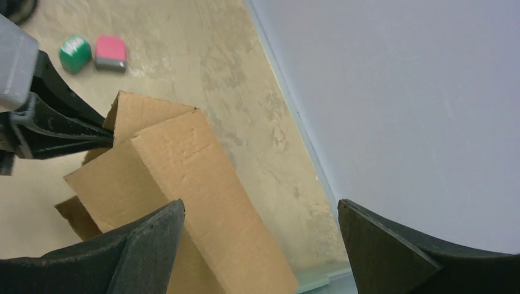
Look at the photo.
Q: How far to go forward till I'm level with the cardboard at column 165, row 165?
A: 0.035 m
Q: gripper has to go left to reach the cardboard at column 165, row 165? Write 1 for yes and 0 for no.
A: 1
